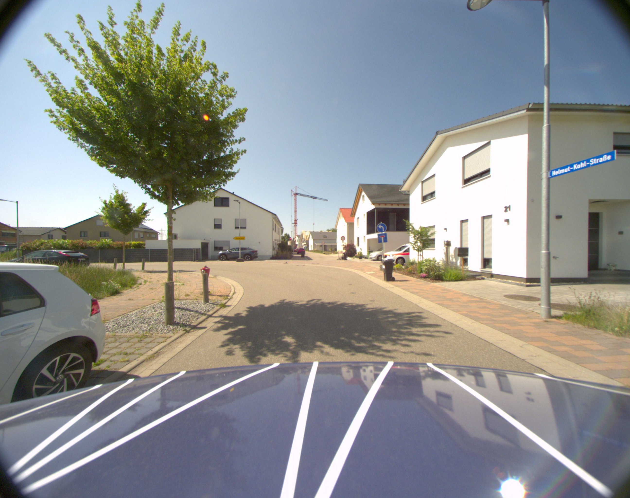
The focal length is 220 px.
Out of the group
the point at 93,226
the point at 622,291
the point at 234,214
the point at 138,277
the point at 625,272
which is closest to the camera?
the point at 622,291

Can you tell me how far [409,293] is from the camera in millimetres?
7636

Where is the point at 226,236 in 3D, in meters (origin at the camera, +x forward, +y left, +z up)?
(28.70, 11.58, 1.98)

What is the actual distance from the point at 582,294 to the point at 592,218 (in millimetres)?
4002

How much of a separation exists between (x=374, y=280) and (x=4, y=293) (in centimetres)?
1064

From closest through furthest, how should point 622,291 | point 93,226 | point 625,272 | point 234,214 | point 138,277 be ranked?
point 622,291
point 625,272
point 138,277
point 234,214
point 93,226

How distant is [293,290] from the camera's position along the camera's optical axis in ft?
29.2

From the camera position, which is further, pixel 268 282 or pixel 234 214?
pixel 234 214

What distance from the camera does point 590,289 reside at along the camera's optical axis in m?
7.12

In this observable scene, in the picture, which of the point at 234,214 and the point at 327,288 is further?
the point at 234,214

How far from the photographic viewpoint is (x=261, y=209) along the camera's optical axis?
95.2 feet

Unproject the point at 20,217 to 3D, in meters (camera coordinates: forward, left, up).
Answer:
(22.75, 30.45, 3.44)

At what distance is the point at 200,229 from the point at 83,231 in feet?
151

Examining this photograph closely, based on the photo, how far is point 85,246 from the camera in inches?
941

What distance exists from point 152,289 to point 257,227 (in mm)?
20649

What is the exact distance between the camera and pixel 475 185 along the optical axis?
32.1ft

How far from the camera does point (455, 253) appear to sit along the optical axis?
11191 mm

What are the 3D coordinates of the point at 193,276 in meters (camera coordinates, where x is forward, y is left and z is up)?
(13.97, 7.76, -1.56)

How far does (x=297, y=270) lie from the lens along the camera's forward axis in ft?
52.8

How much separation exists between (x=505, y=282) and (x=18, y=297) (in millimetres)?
11707

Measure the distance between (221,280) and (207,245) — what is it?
1785cm

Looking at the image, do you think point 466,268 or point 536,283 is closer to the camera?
point 536,283

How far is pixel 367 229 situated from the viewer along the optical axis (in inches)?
1098
